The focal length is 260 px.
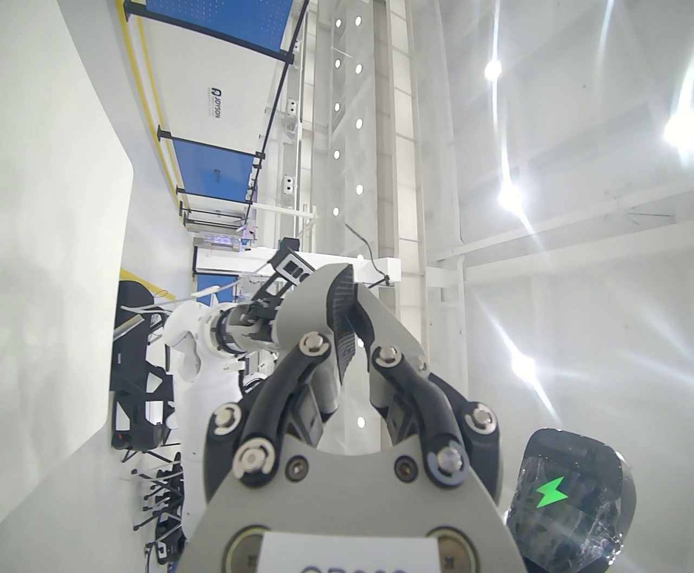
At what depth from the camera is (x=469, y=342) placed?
4.109 meters

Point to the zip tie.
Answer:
(371, 260)

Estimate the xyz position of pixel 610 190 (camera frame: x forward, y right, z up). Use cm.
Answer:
(279.9, 299.4, 112.0)

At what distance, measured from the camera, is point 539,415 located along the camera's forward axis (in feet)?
10.814

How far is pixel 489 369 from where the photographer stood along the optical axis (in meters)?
3.832

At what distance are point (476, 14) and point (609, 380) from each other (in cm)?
570.1

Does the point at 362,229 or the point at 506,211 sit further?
the point at 362,229

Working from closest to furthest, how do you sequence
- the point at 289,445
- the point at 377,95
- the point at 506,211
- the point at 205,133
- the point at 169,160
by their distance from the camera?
the point at 289,445
the point at 205,133
the point at 169,160
the point at 506,211
the point at 377,95

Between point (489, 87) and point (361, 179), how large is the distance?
2671mm

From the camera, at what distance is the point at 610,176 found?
279.0cm

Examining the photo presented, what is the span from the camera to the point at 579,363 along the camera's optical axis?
2.983 metres

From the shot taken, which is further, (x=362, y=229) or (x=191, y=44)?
(x=362, y=229)

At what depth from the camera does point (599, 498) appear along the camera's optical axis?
0.322m

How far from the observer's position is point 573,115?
3022 millimetres

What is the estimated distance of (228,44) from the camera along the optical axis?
1.837 metres

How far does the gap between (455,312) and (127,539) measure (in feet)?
15.492

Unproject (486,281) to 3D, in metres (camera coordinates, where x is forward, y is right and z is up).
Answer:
(3.905, 2.018, 0.077)
